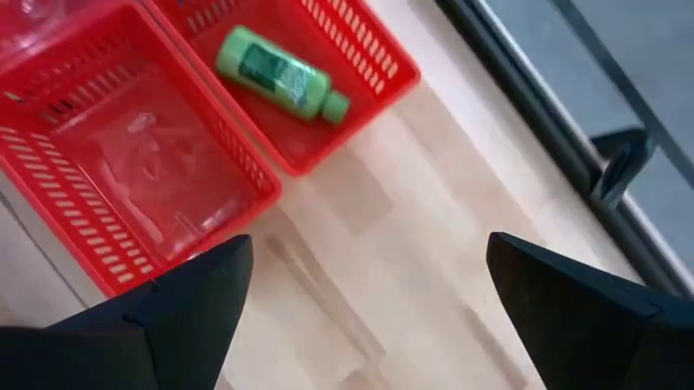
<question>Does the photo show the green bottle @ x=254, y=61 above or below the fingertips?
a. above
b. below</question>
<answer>a</answer>
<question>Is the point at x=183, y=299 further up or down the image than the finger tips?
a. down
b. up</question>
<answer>a</answer>
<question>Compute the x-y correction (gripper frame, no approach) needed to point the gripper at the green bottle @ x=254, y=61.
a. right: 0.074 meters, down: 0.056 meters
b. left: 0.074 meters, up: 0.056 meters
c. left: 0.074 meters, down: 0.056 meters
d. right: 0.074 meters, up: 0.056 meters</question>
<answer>b</answer>
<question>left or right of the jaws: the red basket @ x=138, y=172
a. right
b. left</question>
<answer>b</answer>
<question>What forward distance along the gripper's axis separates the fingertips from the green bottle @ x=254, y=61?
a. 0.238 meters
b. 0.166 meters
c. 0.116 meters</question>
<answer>b</answer>
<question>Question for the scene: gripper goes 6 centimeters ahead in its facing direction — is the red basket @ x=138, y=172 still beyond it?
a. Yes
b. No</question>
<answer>a</answer>
